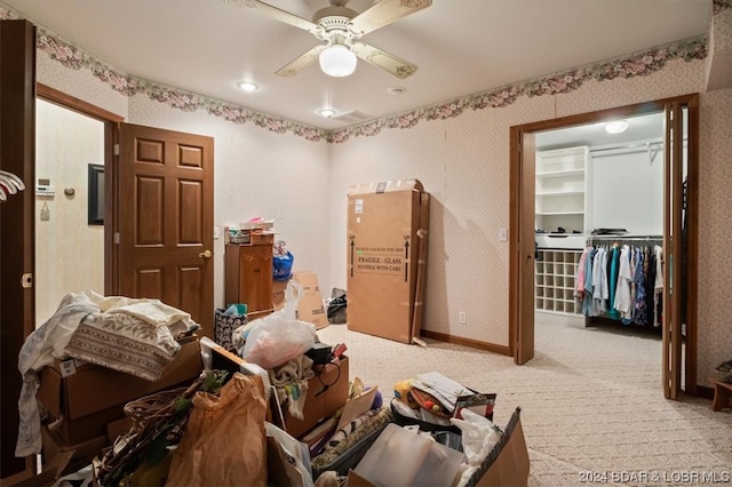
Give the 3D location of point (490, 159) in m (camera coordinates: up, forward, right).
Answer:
(0.84, 3.65, 1.24)

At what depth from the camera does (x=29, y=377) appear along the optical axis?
5.00ft

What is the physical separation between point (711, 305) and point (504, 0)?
8.33 feet

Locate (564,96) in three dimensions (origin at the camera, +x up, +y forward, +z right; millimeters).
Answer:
(1284, 3197, 1734)

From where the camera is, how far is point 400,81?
3.43m

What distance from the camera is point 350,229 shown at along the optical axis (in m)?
4.52

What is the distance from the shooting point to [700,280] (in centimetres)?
263

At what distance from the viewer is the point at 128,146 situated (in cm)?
314

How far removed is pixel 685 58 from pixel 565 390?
8.51 feet

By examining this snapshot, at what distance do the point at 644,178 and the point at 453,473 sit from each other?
5291 millimetres

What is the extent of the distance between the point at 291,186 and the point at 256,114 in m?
0.94

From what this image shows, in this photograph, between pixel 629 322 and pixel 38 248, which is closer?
pixel 38 248

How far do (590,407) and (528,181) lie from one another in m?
1.94

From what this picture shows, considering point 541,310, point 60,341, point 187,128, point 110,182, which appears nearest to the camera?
point 60,341

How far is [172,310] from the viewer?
5.79ft

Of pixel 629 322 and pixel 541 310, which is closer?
pixel 629 322

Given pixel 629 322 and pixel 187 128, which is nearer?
pixel 187 128

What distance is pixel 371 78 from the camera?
334 centimetres

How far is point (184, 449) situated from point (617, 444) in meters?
2.22

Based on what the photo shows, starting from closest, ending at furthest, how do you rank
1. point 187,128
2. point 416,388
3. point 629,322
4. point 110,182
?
point 416,388 < point 110,182 < point 187,128 < point 629,322

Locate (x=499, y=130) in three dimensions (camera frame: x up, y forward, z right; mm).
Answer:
(1101, 3574, 1302)

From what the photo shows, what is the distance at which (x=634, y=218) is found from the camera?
5000 millimetres

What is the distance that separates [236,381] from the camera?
1320 millimetres
